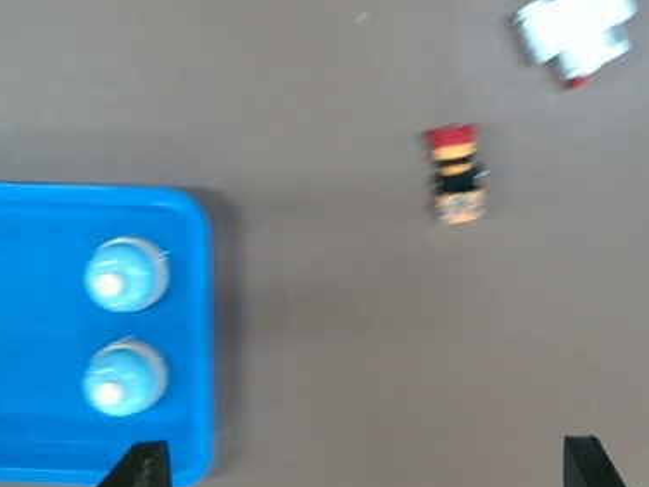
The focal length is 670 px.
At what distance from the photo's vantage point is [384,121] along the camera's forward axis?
551mm

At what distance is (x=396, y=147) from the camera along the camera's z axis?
0.55m

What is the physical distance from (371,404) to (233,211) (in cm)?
20.9

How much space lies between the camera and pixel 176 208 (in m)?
0.56

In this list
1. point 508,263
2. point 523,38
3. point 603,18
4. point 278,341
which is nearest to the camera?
point 603,18

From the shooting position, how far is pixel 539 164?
537 millimetres

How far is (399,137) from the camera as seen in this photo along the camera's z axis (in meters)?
0.55

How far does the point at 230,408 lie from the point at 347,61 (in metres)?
0.32

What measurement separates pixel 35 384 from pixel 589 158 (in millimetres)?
530

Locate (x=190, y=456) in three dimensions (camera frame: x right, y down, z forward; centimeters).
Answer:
(-11.4, 18.5, 60.9)

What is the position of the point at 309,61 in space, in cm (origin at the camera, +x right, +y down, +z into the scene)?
(-1.1, -15.1, 55.1)

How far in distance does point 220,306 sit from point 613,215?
348 millimetres

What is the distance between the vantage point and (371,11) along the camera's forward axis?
0.54 m

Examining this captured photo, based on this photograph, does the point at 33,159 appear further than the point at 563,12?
Yes

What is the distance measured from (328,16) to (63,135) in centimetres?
25.0

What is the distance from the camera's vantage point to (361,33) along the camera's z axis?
540 millimetres

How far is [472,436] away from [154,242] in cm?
32.6

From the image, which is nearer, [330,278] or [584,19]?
[584,19]

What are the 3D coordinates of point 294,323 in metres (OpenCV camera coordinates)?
(-0.025, 0.069, 0.597)

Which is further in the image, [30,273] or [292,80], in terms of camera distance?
[30,273]

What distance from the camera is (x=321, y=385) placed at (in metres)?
0.60

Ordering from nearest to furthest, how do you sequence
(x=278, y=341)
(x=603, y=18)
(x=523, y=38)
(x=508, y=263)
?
(x=603, y=18)
(x=523, y=38)
(x=508, y=263)
(x=278, y=341)

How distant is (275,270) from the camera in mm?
590
